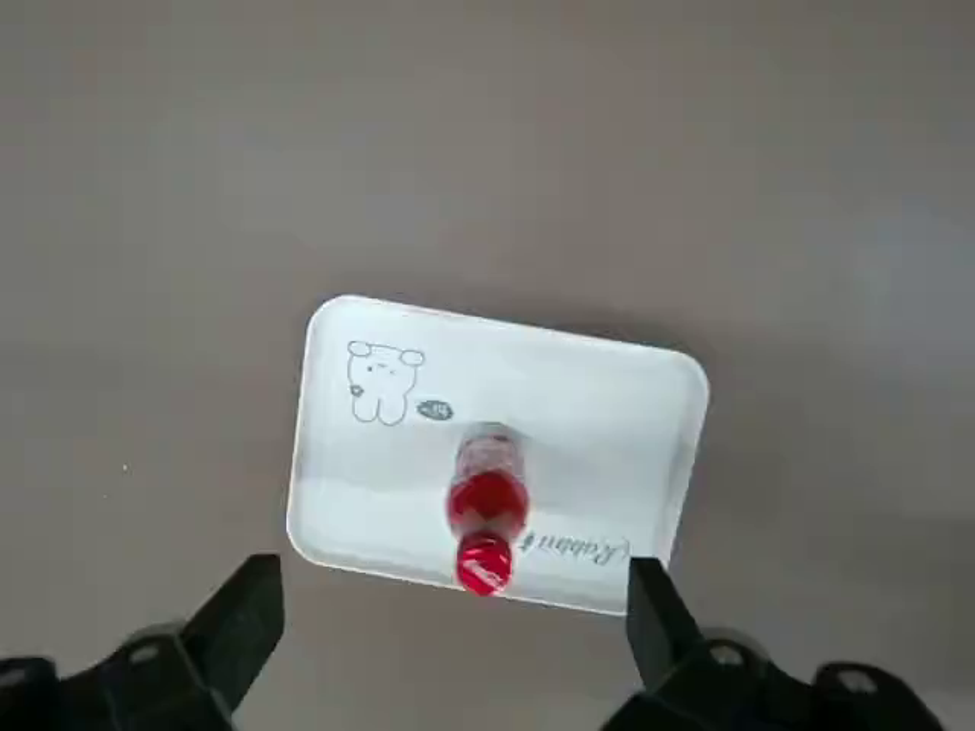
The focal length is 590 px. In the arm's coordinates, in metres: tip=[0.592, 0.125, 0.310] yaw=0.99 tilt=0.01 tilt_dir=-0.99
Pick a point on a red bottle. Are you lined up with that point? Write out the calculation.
Red bottle: pixel (489, 495)
Where the gripper would land: (488, 384)
Error right in the picture: about 0.004 m
Error up in the picture: about -0.044 m
Picture right, in the arm's axes = (cos(yaw), sin(yaw)) = (cos(0.99), sin(0.99)) = (0.549, 0.836)
Picture up, in the arm's axes = (-sin(yaw), cos(yaw)) = (-0.836, 0.549)
Move = error right * picture right + error up * picture up = 0.004 * (0.549, 0.836) + (-0.044) * (-0.836, 0.549) = (0.039, -0.021) m
Goal = tip + move = (0.592, 0.125) + (0.039, -0.021) = (0.631, 0.104) m
Distance to move = sqrt(0.039^2 + (-0.021)^2) = 0.044 m
Lined up (within 0.02 m)? 0.044 >= 0.02, so no
